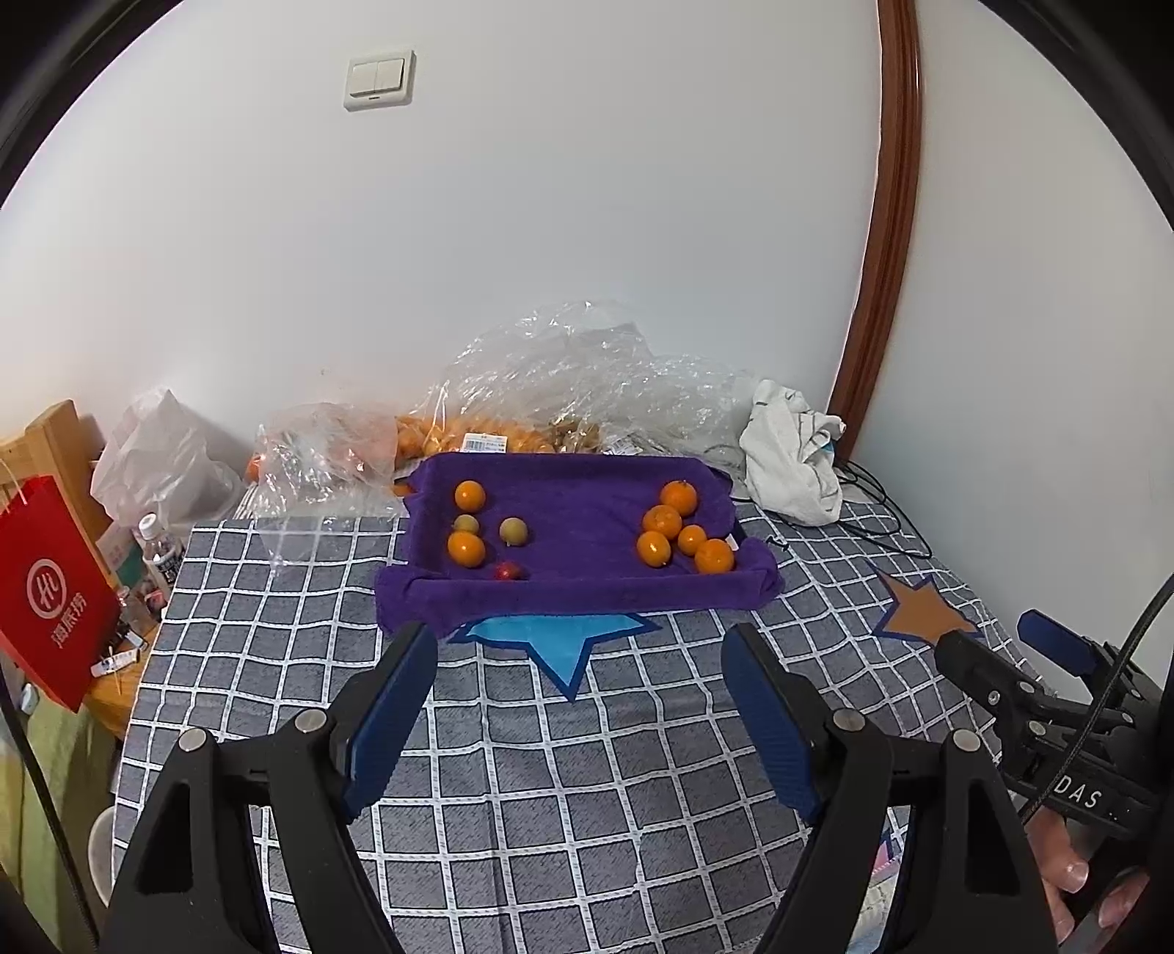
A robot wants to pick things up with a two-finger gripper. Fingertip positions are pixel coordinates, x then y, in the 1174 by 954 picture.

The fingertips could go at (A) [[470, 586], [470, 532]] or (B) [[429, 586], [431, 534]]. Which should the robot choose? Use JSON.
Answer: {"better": "A", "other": "misses"}

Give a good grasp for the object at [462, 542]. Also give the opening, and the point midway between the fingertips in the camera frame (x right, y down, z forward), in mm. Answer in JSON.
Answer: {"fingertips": [[438, 559], [494, 555]], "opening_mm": 54, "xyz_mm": [-107, 45, 416]}

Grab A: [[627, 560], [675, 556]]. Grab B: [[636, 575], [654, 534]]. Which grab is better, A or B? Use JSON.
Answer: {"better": "A", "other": "blocked"}

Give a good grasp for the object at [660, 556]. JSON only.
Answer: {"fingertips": [[625, 549], [677, 564]]}

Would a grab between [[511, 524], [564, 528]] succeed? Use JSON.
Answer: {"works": false, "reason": "slips"}

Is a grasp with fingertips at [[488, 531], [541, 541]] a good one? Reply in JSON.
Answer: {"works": true}

